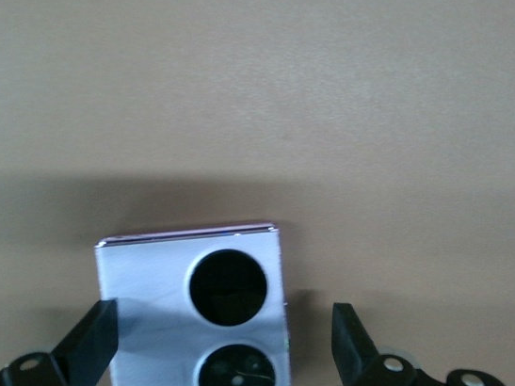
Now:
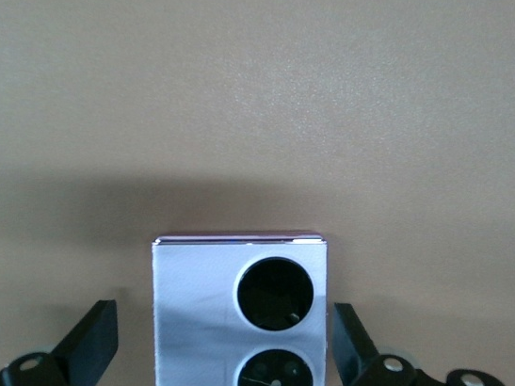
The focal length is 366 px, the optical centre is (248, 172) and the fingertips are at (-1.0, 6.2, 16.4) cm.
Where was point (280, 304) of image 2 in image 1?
[235, 298]
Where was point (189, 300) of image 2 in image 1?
[140, 301]
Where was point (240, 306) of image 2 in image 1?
[193, 303]
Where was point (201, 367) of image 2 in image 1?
[158, 369]
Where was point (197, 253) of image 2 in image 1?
[143, 252]
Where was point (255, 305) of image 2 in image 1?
[209, 301]
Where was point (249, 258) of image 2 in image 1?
[199, 252]
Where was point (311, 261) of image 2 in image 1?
[263, 250]
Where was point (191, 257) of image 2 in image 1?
[138, 256]
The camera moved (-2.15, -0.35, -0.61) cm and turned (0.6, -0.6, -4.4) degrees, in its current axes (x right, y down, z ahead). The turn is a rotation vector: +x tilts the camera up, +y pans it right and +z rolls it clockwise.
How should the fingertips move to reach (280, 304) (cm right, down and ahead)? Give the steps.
Match in image 1: (235, 298)
Lens distortion: small
Corrected for the turn = (235, 298) rotated by (-0.6, 0.6, 4.4) degrees = (229, 301)
Disparity in x = 229 - 280 = -51 px
Pixels from centre = 229 - 248 = -19 px
Depth = (focal length × move right - pixels from centre × move ahead) / disparity = (366 × (-2.15) - (-19) × (-0.61)) / (-51) = (-786.9 - 11.59) / (-51) = -798.49 / (-51) = 15.7 cm
Right of the camera = (x - centre x) × depth / focal length = (280 - 248) × 15.7 / 366 = 1.4 cm
Down from the camera = (y - centre y) × depth / focal length = (304 - 172) × 15.7 / 366 = 5.7 cm
From the fingertips = (right, down, depth) - fingertips = (1.4, 5.7, 15.7) - (-1.0, 6.2, 16.4) = (2.4, -0.5, -0.7) cm
Would the fingertips close on that exact spot? maybe
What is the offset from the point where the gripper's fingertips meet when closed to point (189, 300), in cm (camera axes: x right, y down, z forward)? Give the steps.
Match in image 1: (140, 301)
Lens distortion: small
Corrected for the turn = (140, 301) rotated by (-0.6, 0.6, 4.4) degrees = (134, 296)
Disparity in x = 134 - 189 = -55 px
Pixels from centre = 134 - 248 = -114 px
Depth = (focal length × move right - pixels from centre × move ahead) / disparity = (366 × (-2.15) - (-114) × (-0.61)) / (-55) = (-786.9 - 69.54) / (-55) = -856.44 / (-55) = 15.6 cm
Right of the camera = (x - centre x) × depth / focal length = (189 - 248) × 15.6 / 366 = -2.5 cm
Down from the camera = (y - centre y) × depth / focal length = (300 - 172) × 15.6 / 366 = 5.5 cm
From the fingertips = (right, down, depth) - fingertips = (-2.5, 5.5, 15.6) - (-1.0, 6.2, 16.4) = (-1.5, -0.7, -0.8) cm
Would the fingertips close on that exact spot? yes
